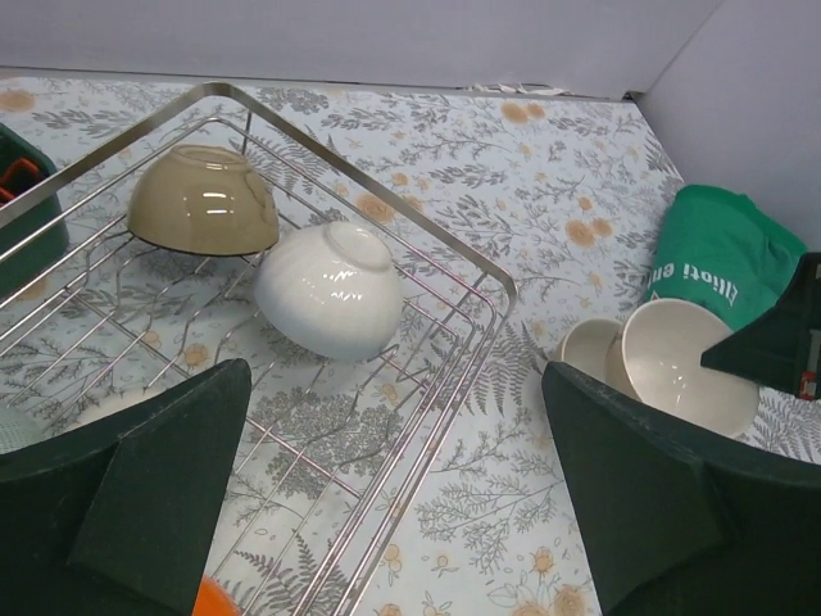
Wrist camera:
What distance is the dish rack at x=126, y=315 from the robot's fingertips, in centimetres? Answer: approx 34.2 cm
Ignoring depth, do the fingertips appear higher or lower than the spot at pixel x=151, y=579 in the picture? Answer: higher
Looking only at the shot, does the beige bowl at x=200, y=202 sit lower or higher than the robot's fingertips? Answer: higher
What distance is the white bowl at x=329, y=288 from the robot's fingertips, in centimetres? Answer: approx 20.5 cm
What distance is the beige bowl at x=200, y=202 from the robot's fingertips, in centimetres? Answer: approx 25.8 cm
